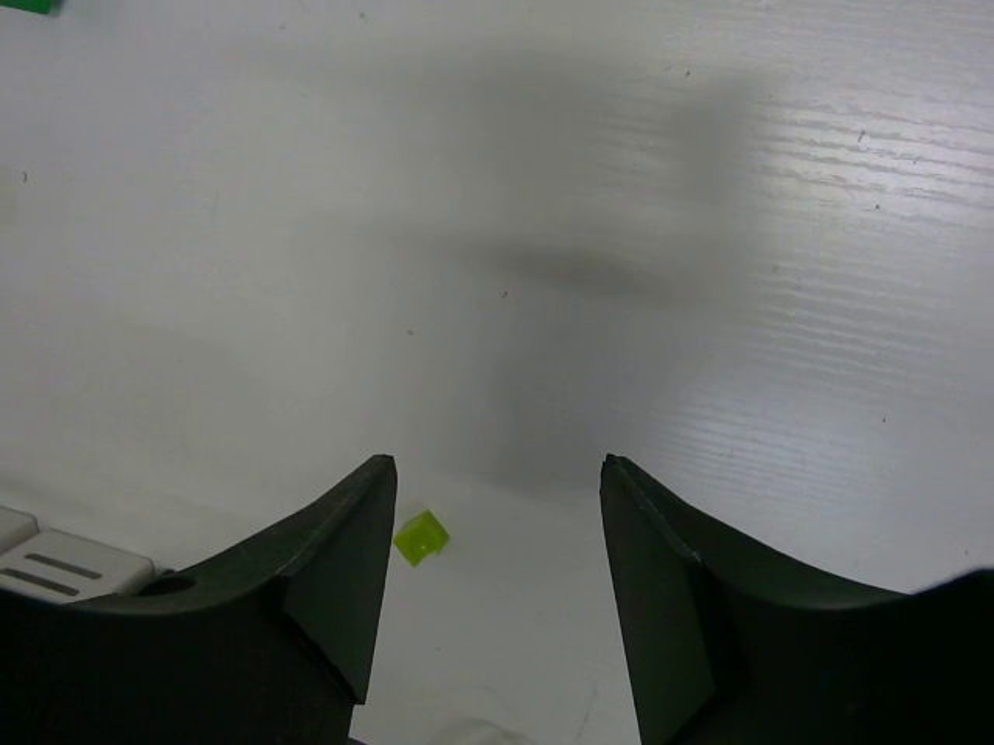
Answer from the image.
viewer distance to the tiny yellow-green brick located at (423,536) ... 10.1 inches
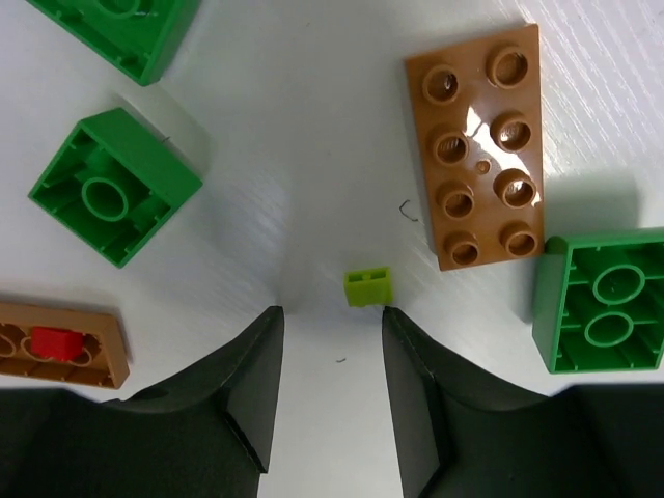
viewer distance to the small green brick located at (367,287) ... 5.4 inches
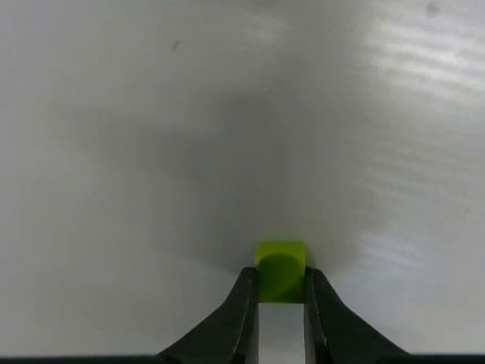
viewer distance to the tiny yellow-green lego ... 5.5 inches
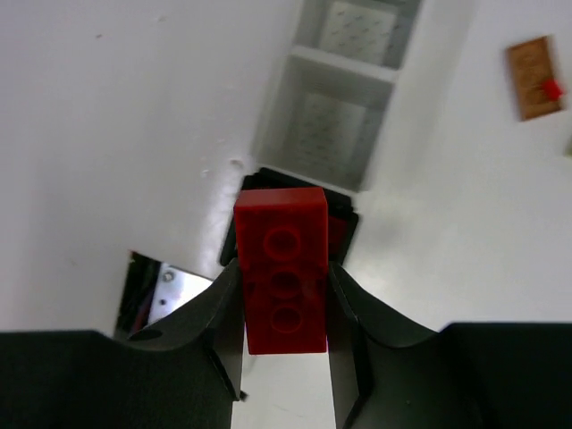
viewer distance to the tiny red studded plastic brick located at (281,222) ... 4.8 inches
